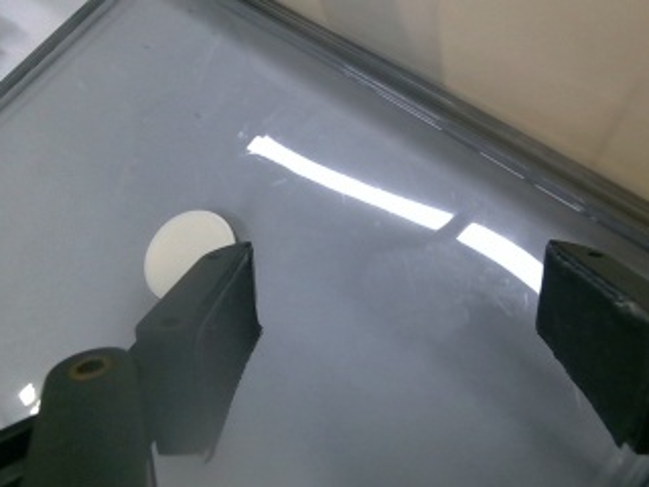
Prompt: Compute the depth of the disc seen at (187, 248) in camera coordinates.
(1) 29.7 cm
(2) 16.2 cm
Response: 2

Prompt: The point at (508, 244) to the lid seen at (355, 305), how far?
(1) 5.2 cm
(2) 1.1 cm
(3) 2.4 cm
Response: 1

Prompt: Quick check: how far is the disc seen at (187, 248) from the point at (63, 106)?
(1) 6.2 cm
(2) 34.0 cm
(3) 10.9 cm
(4) 19.3 cm
Response: 3

Prompt: i need the depth for the lid seen at (355, 305)
(1) 29.0 cm
(2) 14.2 cm
Response: 2

Prompt: How far away does the point at (534, 222) sit from the point where this was shot?
(1) 13.5 cm
(2) 5.3 cm
(3) 8.5 cm
Response: 1

Prompt: What's the distance to the point at (629, 92) from the camera position?
(1) 10.1 cm
(2) 5.0 cm
Response: 1

